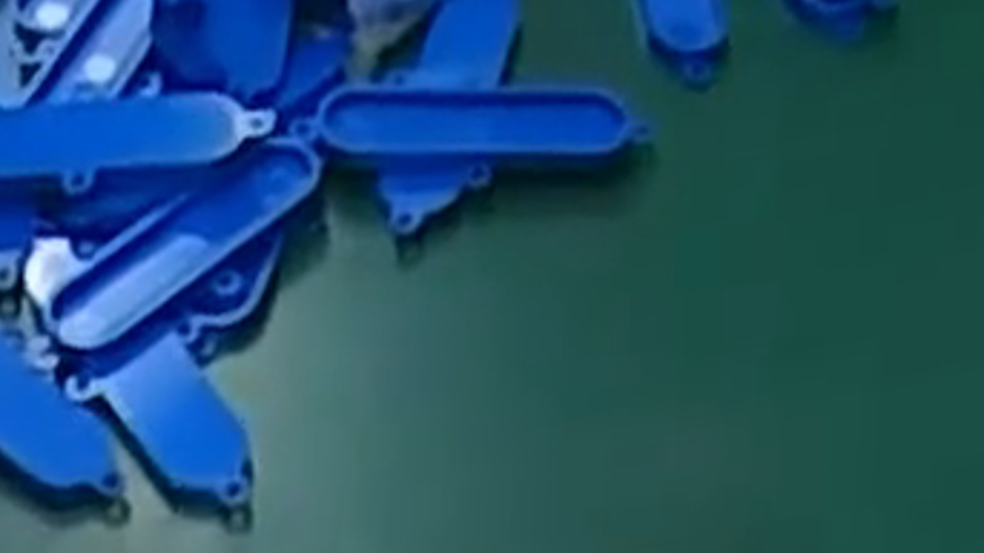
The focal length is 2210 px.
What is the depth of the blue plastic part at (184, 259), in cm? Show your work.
Opposite edges: (53, 338), (312, 150)
Physical span ≈ 5.2 cm
Span in the image = sqrt((312 - 53)^2 + (338 - 150)^2) = 320 px
Distance = focal length * physical span / span in the image = 2210 * 5.2 / 320 = 35.9 cm
